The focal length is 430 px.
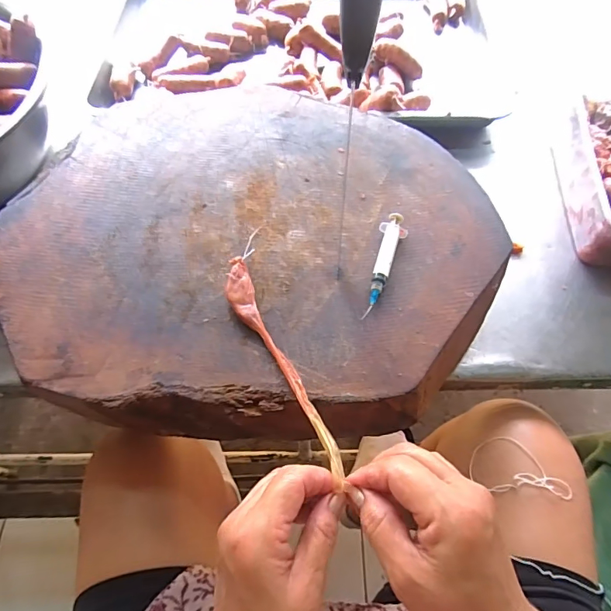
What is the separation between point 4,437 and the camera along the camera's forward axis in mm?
1110

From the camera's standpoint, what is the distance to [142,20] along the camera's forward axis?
0.693m

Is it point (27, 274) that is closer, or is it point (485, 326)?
point (27, 274)

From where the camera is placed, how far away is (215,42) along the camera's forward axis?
2.183 ft

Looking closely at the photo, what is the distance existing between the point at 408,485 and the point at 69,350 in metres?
0.274

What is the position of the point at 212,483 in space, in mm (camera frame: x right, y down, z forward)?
(-104, 197, 480)

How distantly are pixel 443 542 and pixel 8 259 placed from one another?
1.320 ft

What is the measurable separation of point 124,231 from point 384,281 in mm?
243

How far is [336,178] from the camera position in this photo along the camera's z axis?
0.446 metres

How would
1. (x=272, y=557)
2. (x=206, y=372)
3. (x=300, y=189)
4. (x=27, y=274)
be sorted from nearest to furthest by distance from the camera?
(x=272, y=557) → (x=206, y=372) → (x=27, y=274) → (x=300, y=189)

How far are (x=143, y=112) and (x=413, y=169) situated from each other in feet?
0.994

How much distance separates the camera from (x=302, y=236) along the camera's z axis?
15.95 inches

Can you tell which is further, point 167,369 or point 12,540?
point 12,540

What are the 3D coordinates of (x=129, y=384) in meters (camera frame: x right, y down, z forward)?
(-0.135, 0.060, 0.333)

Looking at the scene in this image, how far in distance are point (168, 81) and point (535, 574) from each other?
28.01 inches

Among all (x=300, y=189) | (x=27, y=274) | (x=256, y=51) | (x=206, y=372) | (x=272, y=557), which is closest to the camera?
(x=272, y=557)

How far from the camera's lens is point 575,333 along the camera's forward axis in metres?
0.460

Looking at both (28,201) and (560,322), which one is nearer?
(28,201)

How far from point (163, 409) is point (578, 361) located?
0.407 m

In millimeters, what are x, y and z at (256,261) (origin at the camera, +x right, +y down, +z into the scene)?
(-44, -39, 390)

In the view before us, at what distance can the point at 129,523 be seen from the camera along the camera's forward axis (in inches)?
16.29

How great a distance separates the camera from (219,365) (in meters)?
0.343

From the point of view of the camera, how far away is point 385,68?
629 millimetres
